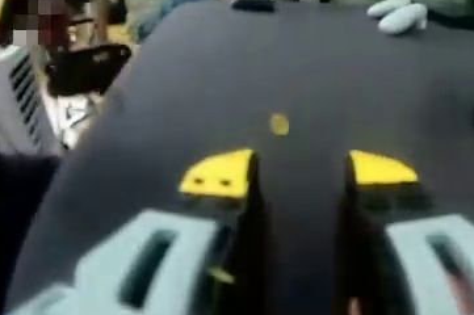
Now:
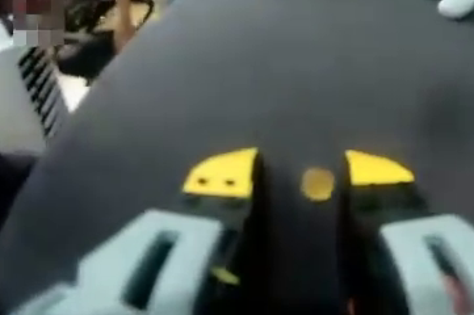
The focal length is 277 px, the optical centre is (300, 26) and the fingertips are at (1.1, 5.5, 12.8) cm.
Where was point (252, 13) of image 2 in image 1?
[228, 34]
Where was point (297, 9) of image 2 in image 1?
[267, 31]
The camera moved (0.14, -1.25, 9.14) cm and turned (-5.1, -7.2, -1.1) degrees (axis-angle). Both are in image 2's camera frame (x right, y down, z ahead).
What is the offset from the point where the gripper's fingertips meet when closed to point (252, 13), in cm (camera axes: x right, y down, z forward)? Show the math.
Same point in image 1: (228, 34)
Lens distortion: too large to triangulate
Depth ≈ 34.9 cm
Right of the camera = (x − centre x) × depth / focal length = (252 − 300) × 34.9 / 277 = -6.0 cm
Down from the camera = (y − centre y) × depth / focal length = (13 − 26) × 34.9 / 277 = -1.6 cm
Offset = (right, down, depth) − fingertips = (-6.0, -1.6, 34.9) − (1.1, 5.5, 12.8) = (-7.1, -7.1, 22.1) cm
If I closed now, would that point be between the fingertips? no
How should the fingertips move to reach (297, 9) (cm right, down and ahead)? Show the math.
Same point in image 1: (267, 31)
Lens distortion: small
Corrected for the turn = (267, 31) rotated by (5.1, 7.2, 1.1) degrees = (302, 6)
Parallax in x = 302 − 297 = 5 px, too small to triangulate
Depth ≈ 37.1 cm
Right of the camera = (x − centre x) × depth / focal length = (297 − 300) × 37.1 / 277 = -0.4 cm
Down from the camera = (y − centre y) × depth / focal length = (9 − 26) × 37.1 / 277 = -2.3 cm
Offset = (right, down, depth) − fingertips = (-0.4, -2.3, 37.1) − (1.1, 5.5, 12.8) = (-1.5, -7.8, 24.3) cm
If I closed now, would that point be between the fingertips? no
